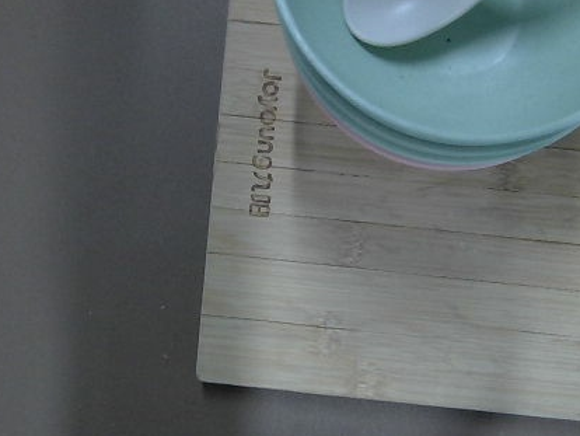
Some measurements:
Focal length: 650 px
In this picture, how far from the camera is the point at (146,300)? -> 33.4 cm
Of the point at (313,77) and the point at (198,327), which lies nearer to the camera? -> the point at (313,77)
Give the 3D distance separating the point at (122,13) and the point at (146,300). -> 14.3 cm
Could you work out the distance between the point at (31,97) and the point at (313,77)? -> 17.7 cm
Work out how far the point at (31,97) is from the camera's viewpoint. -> 34.0 cm
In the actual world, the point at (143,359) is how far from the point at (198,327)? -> 3.3 cm
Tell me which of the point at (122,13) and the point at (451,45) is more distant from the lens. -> the point at (122,13)
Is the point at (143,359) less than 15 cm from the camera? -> no
